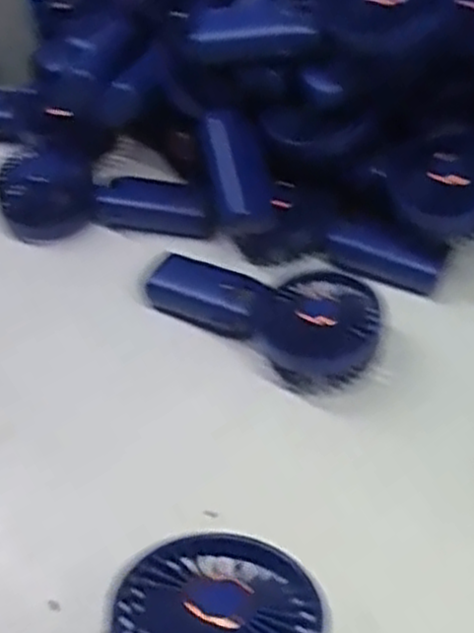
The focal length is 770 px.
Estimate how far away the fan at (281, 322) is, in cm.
55.3
